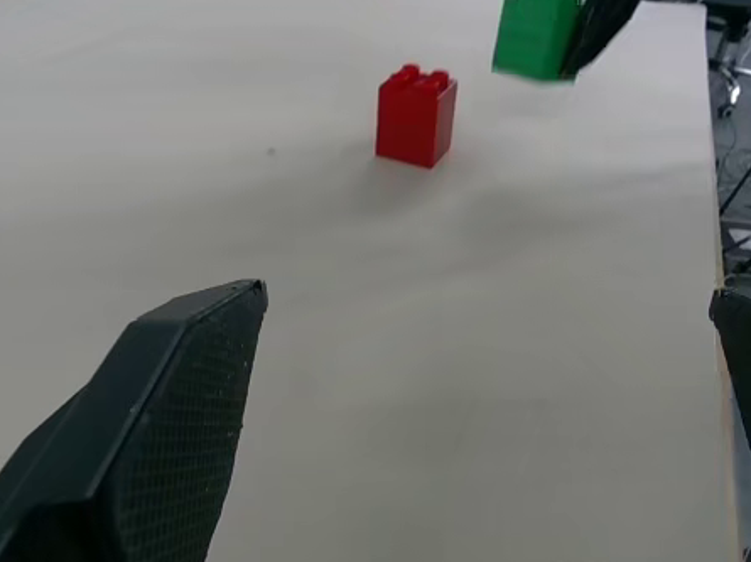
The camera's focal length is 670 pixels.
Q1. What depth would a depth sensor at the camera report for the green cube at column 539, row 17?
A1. About 312 millimetres.

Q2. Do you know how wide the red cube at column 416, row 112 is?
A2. About 39 millimetres.

